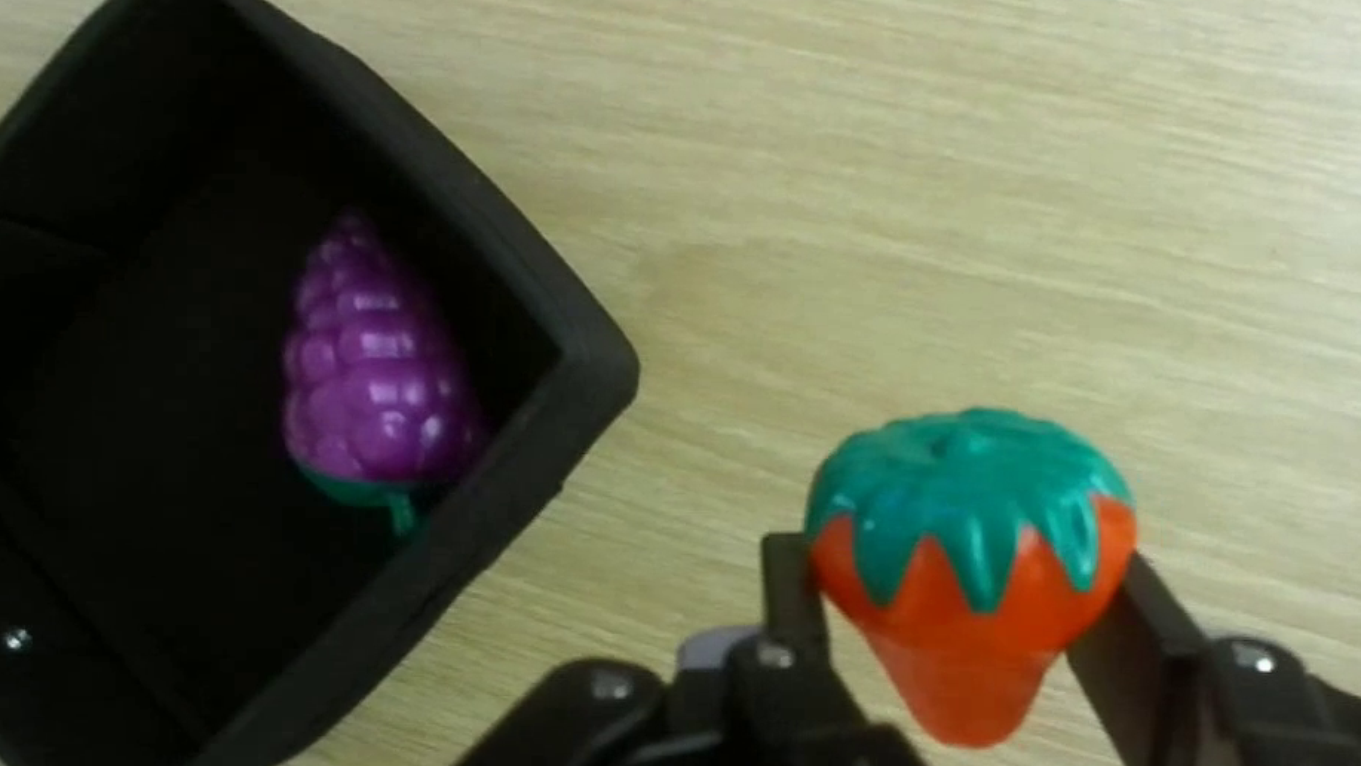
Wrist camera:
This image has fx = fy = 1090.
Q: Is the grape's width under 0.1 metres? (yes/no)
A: yes
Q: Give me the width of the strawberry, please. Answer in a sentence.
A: That'd be about 0.04 metres.
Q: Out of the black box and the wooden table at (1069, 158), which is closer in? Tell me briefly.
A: The black box, I think.
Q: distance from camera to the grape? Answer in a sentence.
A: That's 0.26 metres.
